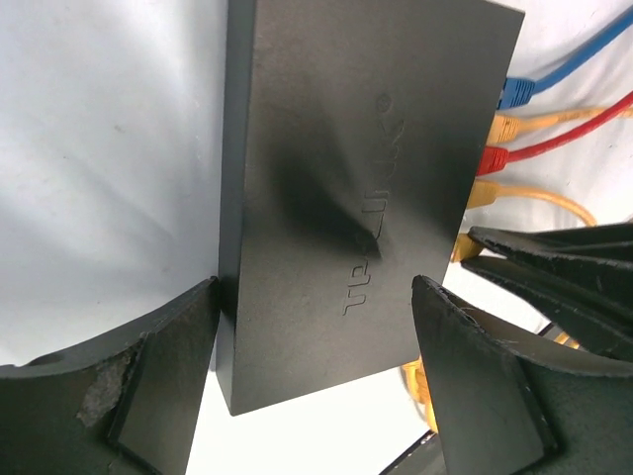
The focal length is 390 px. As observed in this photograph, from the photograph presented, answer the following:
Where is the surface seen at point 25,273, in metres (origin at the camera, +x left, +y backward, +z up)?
(0.091, -0.118, -0.010)

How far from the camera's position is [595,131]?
232mm

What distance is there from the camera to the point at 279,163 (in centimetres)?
11.4

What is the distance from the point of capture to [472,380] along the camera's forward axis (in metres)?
0.092

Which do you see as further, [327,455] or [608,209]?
[608,209]

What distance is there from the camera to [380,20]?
10.9 cm

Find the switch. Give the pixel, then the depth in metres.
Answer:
(356, 178), 0.129 metres

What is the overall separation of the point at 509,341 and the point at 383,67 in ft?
0.275

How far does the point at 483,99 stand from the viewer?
140 millimetres

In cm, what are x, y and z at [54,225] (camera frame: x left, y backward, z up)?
(8.0, -11.6, 0.5)

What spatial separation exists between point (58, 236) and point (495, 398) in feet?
0.419

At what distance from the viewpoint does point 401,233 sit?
0.496 ft

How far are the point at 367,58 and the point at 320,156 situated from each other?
0.031 meters

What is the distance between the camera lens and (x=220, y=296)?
0.148m

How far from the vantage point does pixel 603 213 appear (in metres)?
0.282

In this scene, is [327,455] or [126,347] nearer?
[126,347]

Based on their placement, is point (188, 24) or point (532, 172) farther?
point (532, 172)

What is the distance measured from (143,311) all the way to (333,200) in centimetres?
8.1
